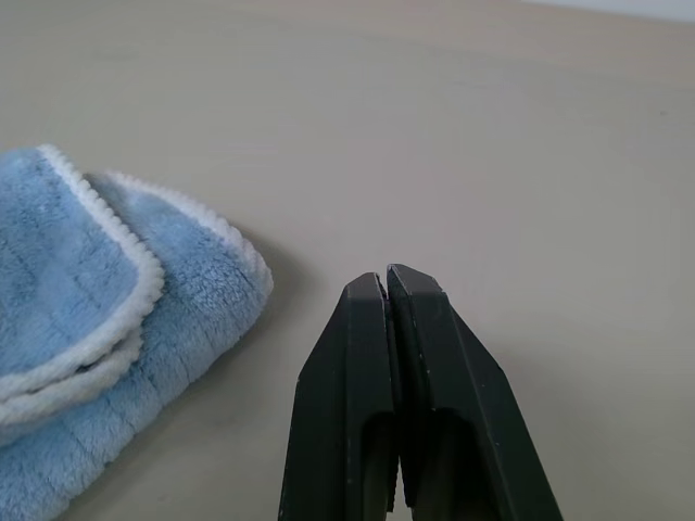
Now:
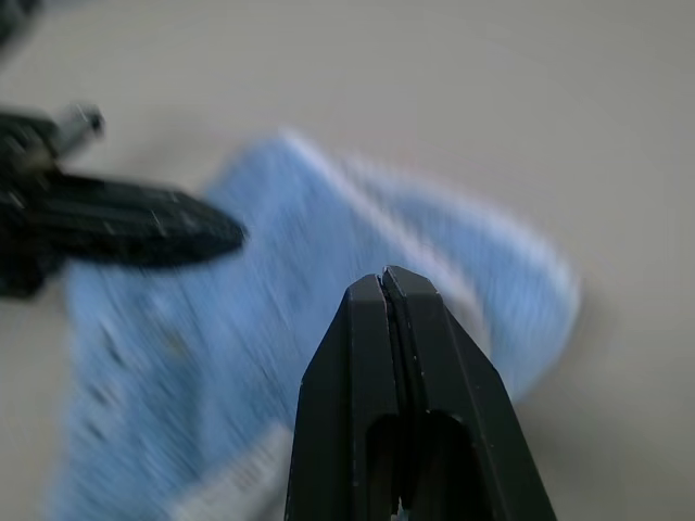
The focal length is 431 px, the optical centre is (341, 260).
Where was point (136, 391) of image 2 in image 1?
out of view
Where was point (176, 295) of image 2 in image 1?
out of view
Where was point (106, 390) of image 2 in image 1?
out of view
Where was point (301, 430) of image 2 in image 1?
on the gripper
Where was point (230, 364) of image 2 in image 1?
out of view
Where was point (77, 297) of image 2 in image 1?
out of view
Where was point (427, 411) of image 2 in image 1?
on the gripper
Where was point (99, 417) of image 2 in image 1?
out of view
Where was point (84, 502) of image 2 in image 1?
out of view
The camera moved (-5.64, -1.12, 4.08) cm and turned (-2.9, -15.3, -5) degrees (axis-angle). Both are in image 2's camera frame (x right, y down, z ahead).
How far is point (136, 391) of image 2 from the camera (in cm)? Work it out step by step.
In image 1: out of view, so can't triangulate
Depth ≈ 12.6 cm
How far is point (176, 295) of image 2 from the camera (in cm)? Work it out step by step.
In image 1: out of view, so can't triangulate
Depth ≈ 15.3 cm
